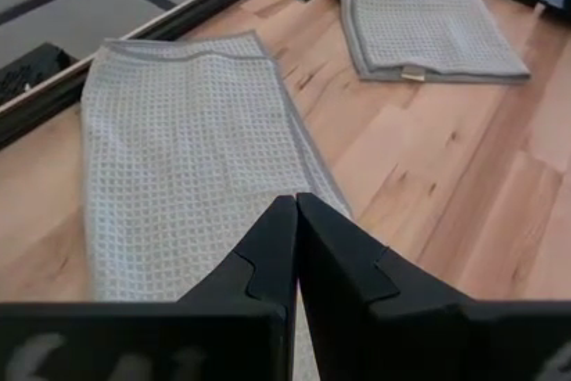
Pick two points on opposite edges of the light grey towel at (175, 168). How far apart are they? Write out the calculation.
Real size ≈ 20.2 cm
Endpoints: (86, 173), (320, 161)
Size in the image = √((320 − 86)² + (173 − 161)²) = 234 px
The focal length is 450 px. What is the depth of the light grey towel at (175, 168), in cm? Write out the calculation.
Distance = focal length × real size / size in the image = 450 × 20.2 / 234 = 38.8 cm
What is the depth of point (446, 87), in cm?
49.2
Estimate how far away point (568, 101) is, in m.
0.498
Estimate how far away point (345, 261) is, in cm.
7.1
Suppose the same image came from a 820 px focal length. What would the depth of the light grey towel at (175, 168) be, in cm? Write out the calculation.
Distance = focal length × real size / size in the image = 820 × 20.2 / 234 = 70.8 cm
